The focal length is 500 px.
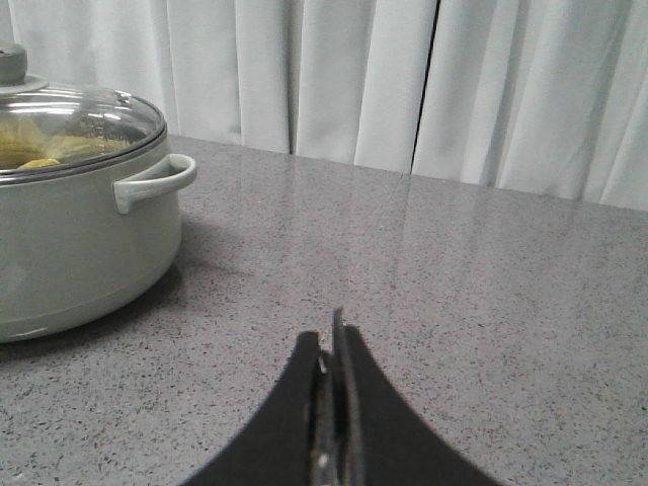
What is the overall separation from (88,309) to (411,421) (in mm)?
348

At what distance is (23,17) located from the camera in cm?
85.6

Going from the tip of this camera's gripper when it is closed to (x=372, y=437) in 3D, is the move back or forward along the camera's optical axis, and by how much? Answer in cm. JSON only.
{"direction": "back", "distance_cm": 4.5}

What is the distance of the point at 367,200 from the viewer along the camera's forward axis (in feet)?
2.178

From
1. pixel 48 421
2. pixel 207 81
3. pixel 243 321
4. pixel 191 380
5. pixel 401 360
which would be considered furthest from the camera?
pixel 207 81

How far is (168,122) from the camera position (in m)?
0.862

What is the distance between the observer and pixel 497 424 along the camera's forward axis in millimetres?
336

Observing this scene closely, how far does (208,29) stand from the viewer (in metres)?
0.767

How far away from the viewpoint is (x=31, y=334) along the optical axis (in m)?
0.356

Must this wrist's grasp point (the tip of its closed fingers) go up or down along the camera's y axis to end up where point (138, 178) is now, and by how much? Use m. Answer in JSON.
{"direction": "up", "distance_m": 0.070}

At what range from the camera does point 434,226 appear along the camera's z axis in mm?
607

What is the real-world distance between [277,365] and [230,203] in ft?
0.990

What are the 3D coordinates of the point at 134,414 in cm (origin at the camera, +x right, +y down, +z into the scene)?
(-12.1, 11.8, 32.5)

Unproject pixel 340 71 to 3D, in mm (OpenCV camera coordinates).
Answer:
(29, -239, 747)

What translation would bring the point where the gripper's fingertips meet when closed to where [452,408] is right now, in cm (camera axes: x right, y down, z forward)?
(8.7, 9.0, 22.9)

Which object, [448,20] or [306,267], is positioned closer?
[306,267]

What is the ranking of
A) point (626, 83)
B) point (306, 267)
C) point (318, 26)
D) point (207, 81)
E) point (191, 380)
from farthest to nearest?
point (207, 81) → point (318, 26) → point (626, 83) → point (306, 267) → point (191, 380)

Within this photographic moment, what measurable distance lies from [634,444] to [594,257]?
0.277 metres

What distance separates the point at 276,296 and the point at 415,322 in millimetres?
125

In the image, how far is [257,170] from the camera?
73.8 centimetres

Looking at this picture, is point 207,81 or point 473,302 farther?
point 207,81

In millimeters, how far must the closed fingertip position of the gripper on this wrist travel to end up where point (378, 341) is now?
297

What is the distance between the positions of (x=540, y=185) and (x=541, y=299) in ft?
0.970

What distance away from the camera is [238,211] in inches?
24.00

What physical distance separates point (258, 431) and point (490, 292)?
0.444 m

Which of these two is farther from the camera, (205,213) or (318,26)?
(318,26)

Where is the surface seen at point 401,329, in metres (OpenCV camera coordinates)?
(0.068, 0.083, 0.421)
